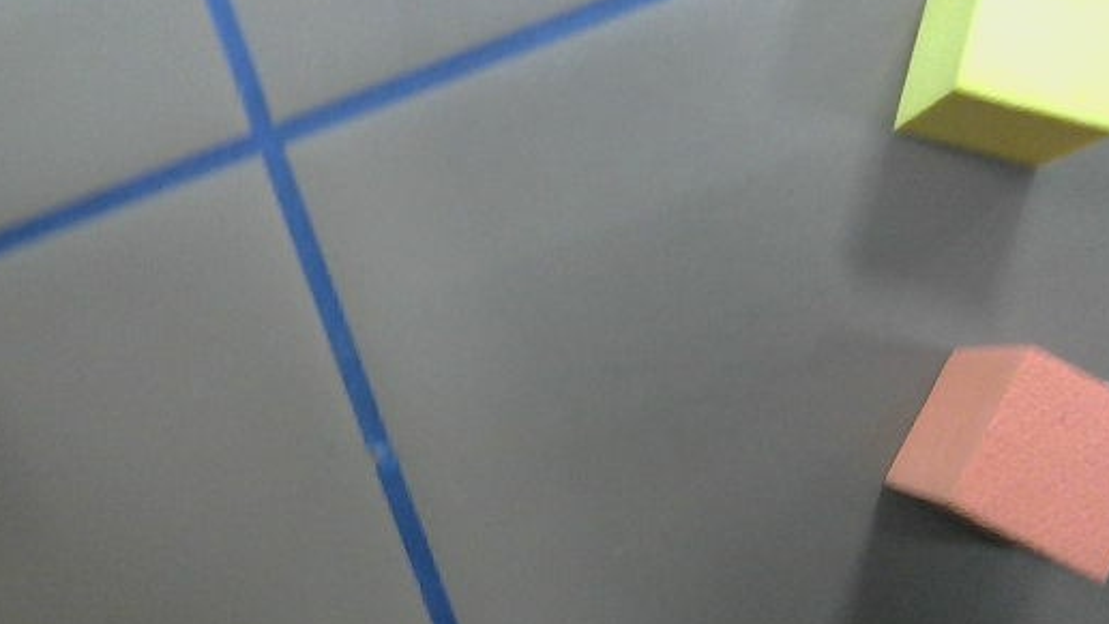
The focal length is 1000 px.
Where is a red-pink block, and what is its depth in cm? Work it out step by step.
Location: (1032, 449)
Edge pixels: (995, 530), (1079, 368)
Size in pixels = √((1079 - 995)² + (530 - 368)²) = 182 px
True size ≈ 6.2 cm
Distance from the camera = focal length × true size / size in pixels = 1000 × 6.2 / 182 = 34.1 cm
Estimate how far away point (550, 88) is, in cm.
40.2
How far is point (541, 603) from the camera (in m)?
0.400
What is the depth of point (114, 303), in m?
0.405
